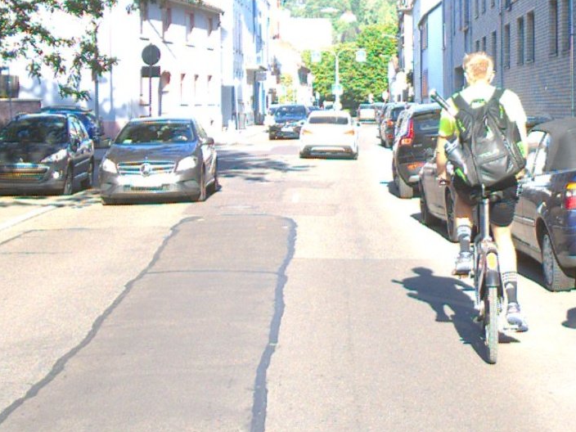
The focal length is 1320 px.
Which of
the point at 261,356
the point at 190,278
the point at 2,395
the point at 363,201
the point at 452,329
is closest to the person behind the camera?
the point at 2,395

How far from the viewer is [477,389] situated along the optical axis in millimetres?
7463

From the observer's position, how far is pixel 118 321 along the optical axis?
9.97 metres

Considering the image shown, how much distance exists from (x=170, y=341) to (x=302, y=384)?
1651 mm

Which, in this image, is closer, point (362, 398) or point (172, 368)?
point (362, 398)

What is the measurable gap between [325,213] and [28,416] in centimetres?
1279

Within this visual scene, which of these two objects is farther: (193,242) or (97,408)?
(193,242)

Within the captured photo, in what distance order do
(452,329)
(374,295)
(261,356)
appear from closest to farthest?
(261,356), (452,329), (374,295)

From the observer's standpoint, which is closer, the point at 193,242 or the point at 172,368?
the point at 172,368

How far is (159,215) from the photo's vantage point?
19747 mm

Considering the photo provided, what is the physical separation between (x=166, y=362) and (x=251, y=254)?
5888 mm

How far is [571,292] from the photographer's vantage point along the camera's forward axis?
11201 mm

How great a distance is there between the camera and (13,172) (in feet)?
83.0

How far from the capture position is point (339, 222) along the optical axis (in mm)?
18525

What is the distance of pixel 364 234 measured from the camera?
649 inches

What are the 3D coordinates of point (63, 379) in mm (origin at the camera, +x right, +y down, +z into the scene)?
(-1329, 919, 8001)

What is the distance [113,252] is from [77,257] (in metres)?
0.41

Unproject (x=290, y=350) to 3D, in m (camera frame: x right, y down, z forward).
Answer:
(0.02, 0.83, 8.68)

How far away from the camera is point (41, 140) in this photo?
2598 centimetres

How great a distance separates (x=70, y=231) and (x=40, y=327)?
26.8 ft

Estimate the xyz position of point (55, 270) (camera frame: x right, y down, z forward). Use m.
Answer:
(-2.37, 0.52, 13.69)

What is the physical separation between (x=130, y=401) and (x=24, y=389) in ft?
2.79

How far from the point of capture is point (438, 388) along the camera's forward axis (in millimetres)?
7519
